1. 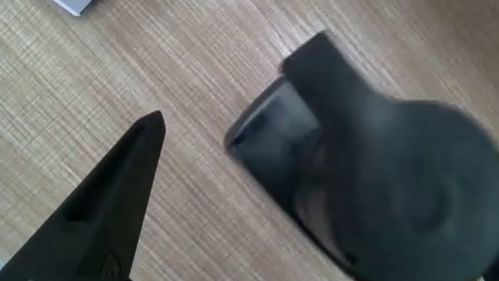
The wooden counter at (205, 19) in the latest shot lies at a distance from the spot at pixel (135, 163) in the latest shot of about 10.6 cm.
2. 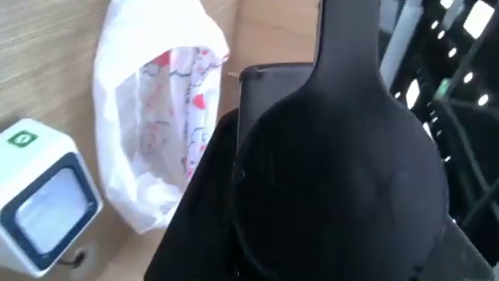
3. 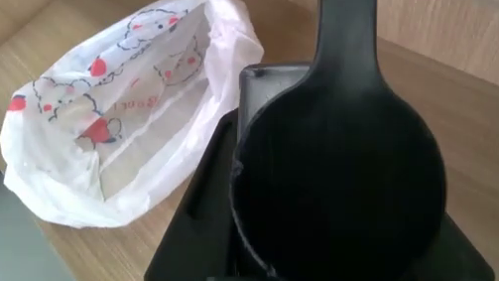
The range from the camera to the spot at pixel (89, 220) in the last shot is 34.5 cm.
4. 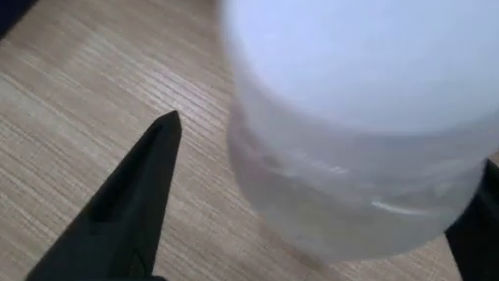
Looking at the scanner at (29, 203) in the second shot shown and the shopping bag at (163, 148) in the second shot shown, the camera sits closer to the scanner.
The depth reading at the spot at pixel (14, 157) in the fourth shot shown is 24.1 cm.
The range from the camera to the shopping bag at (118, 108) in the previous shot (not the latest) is 46.3 cm.
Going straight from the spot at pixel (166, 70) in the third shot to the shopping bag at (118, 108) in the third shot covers 8.5 cm.
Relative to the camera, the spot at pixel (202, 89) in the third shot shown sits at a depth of 46.5 cm.
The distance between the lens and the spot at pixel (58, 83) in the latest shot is 26.1 cm.
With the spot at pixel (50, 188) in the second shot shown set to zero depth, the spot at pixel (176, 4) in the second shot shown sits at 10.0 cm.
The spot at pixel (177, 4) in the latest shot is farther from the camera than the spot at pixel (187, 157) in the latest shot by 4.9 cm.
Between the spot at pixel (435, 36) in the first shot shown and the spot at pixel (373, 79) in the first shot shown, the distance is 4.2 cm.
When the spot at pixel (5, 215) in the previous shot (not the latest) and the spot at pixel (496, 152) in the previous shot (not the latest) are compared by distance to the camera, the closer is the spot at pixel (496, 152) in the previous shot (not the latest).
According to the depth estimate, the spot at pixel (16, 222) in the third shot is 134.1 cm from the camera.
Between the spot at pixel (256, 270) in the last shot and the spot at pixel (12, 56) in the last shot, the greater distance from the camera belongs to the spot at pixel (12, 56) in the last shot.
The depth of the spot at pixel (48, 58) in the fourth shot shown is 27.0 cm.
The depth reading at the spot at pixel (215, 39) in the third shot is 42.9 cm.
